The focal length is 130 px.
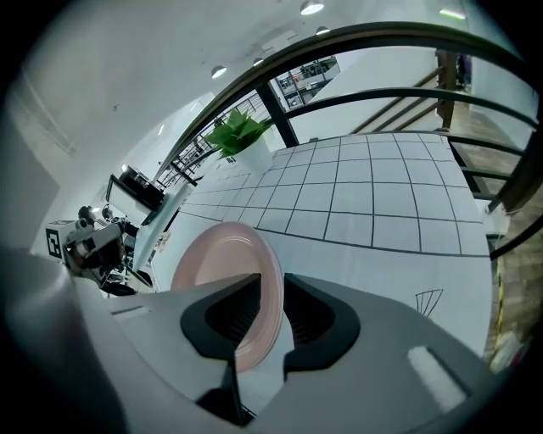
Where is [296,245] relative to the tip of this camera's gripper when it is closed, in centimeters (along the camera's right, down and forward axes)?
(4.5, 0.3, 9.2)

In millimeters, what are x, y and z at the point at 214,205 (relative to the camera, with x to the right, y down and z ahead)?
(-206, -18, 422)

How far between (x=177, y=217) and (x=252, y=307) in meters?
0.683

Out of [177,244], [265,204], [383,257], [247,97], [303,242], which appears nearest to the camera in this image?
[383,257]

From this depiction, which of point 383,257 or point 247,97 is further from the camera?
point 247,97

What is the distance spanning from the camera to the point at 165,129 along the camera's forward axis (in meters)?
3.254

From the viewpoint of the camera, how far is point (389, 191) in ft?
0.534

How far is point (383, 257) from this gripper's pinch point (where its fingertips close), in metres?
0.148

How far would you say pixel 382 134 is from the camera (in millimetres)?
228

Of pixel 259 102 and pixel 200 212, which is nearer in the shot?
pixel 200 212

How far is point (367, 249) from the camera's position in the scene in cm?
14.2

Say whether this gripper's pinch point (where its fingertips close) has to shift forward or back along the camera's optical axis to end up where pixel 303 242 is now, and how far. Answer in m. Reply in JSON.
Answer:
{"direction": "forward", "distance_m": 0.090}

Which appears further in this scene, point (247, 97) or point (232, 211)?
point (247, 97)

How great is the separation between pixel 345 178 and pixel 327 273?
0.174 m

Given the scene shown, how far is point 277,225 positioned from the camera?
0.788ft

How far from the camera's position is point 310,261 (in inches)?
6.81

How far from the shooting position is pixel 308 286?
7.9 centimetres

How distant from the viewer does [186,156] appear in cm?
385.3

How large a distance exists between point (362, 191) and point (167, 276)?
23.45 inches

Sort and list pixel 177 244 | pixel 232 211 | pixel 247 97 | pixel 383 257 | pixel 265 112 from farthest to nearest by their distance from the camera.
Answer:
pixel 265 112 → pixel 247 97 → pixel 177 244 → pixel 232 211 → pixel 383 257

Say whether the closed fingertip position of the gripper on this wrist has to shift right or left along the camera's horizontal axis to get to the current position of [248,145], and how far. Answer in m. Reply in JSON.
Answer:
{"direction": "left", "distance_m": 0.055}

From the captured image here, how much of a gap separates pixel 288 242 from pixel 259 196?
0.156 metres

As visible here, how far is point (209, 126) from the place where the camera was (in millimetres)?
4190

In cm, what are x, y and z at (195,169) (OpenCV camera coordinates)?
(-284.3, -149.7, 413.7)

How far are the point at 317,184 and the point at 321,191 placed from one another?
21 mm

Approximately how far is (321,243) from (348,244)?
3.9 cm

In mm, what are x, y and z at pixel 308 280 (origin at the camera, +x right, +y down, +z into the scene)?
(27, 54, 90)
